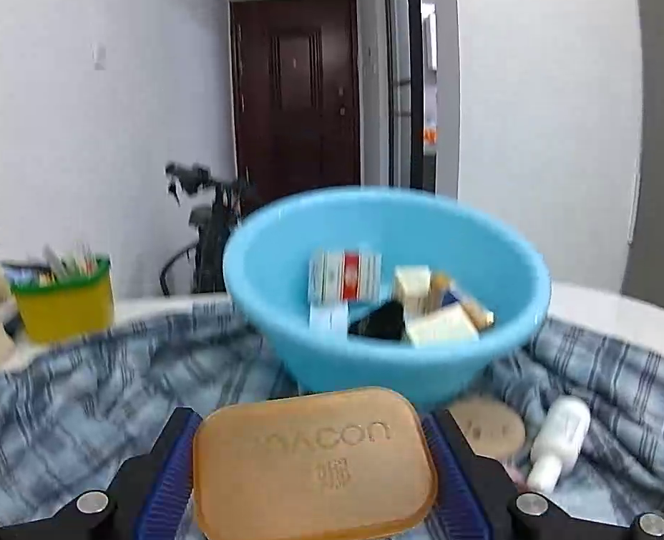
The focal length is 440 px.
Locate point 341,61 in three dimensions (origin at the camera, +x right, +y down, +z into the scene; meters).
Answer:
(0.109, -1.997, 3.891)

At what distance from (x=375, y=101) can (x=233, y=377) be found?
11.515ft

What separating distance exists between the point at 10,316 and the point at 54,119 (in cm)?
70.9

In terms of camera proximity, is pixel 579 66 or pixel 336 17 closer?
pixel 579 66

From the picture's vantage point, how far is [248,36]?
374.8 cm

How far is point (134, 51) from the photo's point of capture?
1489mm

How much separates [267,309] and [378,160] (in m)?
3.40

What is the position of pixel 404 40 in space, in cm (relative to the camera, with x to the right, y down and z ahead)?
(48.4, -150.2, 257.4)

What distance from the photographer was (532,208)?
1.72 metres

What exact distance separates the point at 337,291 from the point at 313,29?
13.174 ft

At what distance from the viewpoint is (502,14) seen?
56.23 inches

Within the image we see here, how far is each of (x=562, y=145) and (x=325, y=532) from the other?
1.91 meters

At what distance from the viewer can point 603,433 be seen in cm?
30.7

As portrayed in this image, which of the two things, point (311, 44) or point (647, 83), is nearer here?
point (647, 83)

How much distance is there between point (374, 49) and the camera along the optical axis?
330.0 cm

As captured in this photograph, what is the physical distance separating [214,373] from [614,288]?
82.65 inches

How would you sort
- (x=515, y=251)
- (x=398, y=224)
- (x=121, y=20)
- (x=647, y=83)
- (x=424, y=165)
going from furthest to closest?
(x=424, y=165) > (x=647, y=83) > (x=121, y=20) > (x=398, y=224) > (x=515, y=251)

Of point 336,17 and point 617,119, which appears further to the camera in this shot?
point 336,17

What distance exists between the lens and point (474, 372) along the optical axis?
357 millimetres

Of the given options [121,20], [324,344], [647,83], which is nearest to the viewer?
[324,344]

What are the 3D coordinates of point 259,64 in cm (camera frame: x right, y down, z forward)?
(-67.0, -197.8, 384.7)

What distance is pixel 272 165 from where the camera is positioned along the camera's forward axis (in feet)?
13.81

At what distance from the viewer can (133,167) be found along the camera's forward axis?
5.122 ft
